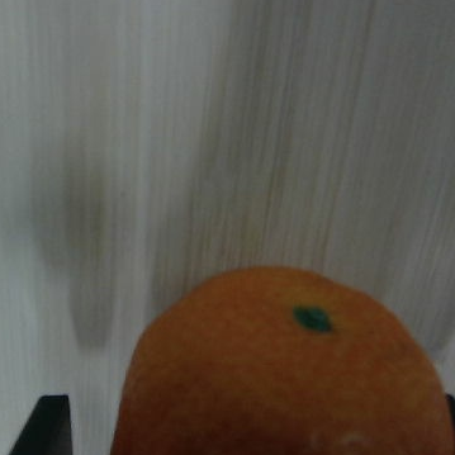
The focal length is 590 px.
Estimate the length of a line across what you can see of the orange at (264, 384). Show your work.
True size ≈ 6.5 cm
Edge pixels: (124, 384), (440, 384)
Apparent size = 440 - 124 = 316 px
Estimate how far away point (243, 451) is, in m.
0.097
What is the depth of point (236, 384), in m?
0.103
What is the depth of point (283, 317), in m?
0.116
